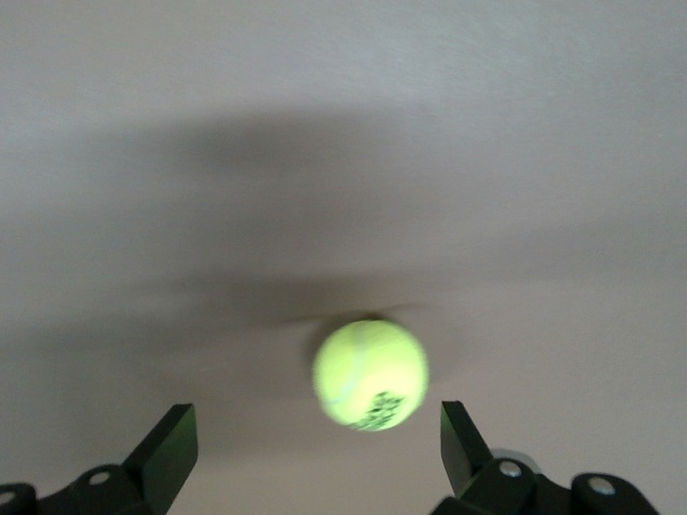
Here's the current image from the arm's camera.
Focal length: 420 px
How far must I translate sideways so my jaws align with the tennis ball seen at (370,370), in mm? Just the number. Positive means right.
26
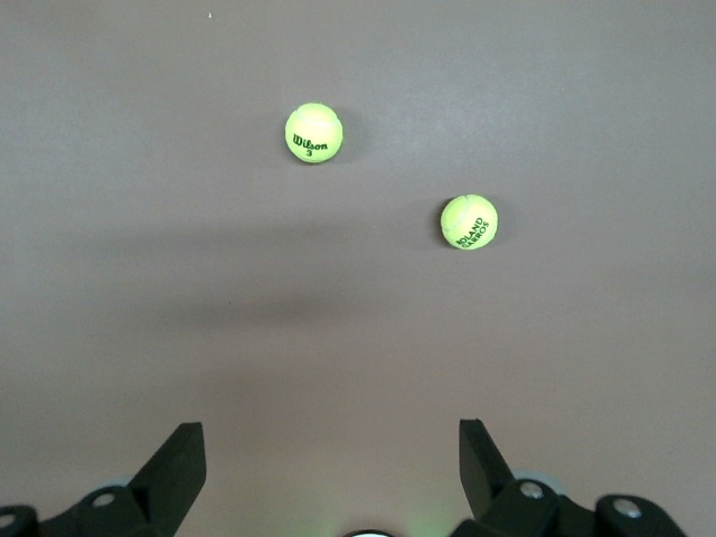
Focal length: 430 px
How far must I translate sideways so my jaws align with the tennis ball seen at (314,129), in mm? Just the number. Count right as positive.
-38
